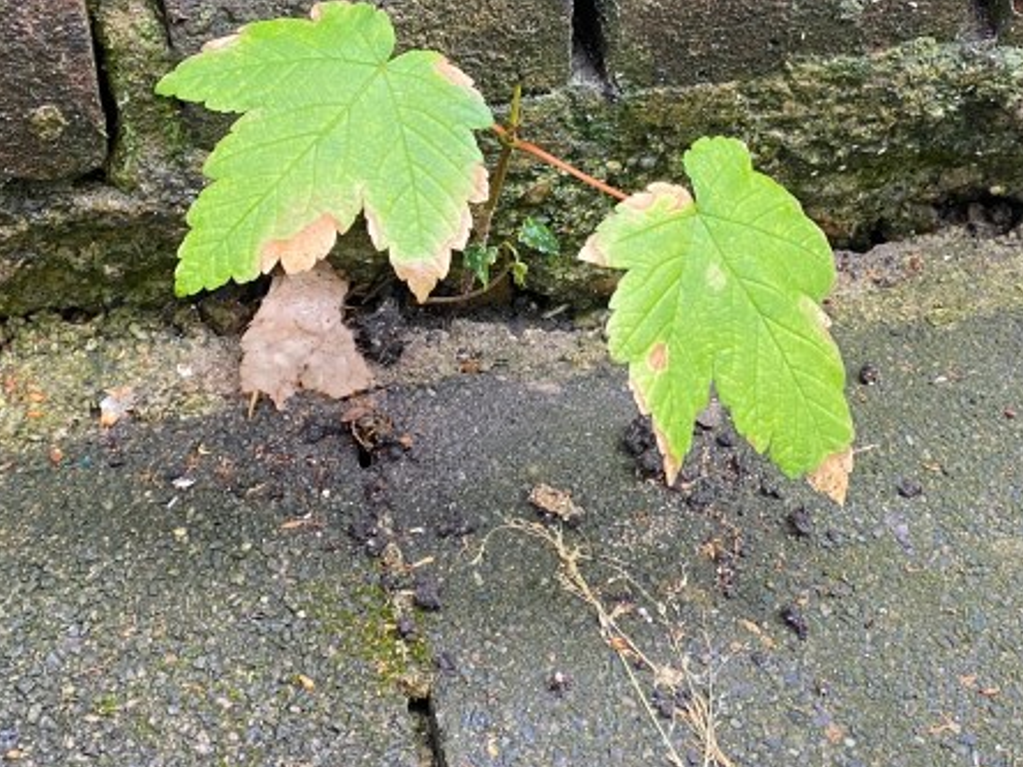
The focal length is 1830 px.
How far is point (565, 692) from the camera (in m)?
0.375
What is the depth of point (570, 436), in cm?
43.3
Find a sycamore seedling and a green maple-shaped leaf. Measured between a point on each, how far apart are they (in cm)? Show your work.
Sycamore seedling: at (427, 196), depth ≈ 37.3 cm
Green maple-shaped leaf: at (726, 314), depth ≈ 36.8 cm
Offset across the image ≈ 6.5 cm
Depth offset = 37.3 - 36.8 = 0.5 cm
Total distance = sqrt(offset across the image^2 + depth offset^2) = sqrt(6.5^2 + 0.5^2) = 6.5 cm
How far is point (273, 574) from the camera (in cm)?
39.9
